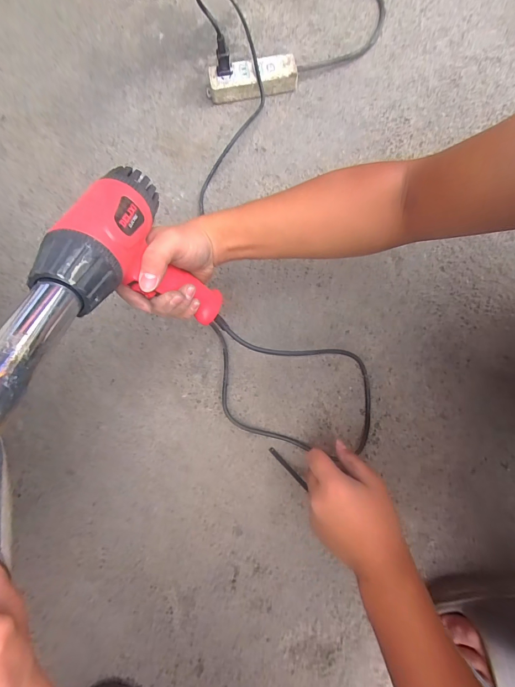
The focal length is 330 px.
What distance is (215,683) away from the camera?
427 mm

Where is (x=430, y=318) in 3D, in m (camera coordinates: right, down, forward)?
(0.265, -0.041, 0.509)

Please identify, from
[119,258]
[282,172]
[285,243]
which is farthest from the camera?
[282,172]

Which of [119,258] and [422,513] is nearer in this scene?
[119,258]

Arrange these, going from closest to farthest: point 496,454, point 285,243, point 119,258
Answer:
point 119,258 → point 285,243 → point 496,454

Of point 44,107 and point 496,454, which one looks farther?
point 44,107

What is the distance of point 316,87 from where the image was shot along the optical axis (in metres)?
0.575

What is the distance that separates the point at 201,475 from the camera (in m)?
0.465

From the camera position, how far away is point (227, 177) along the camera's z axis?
549 mm

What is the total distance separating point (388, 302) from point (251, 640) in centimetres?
50.2

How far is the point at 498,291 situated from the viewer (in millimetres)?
517

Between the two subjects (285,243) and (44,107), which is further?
(44,107)

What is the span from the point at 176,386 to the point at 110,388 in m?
0.098

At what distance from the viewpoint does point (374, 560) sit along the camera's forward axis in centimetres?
31.3

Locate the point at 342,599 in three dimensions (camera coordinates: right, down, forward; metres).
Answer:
(0.112, 0.334, 0.444)

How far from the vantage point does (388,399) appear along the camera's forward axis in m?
0.485

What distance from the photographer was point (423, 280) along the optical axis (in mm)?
520

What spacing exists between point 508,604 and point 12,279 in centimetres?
81.6

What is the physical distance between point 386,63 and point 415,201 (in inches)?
18.05

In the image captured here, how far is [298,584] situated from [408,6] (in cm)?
98.6

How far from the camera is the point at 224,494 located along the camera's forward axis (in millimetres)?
462

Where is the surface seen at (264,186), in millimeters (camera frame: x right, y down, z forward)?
(12, -269, 547)

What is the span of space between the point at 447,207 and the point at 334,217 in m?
0.106
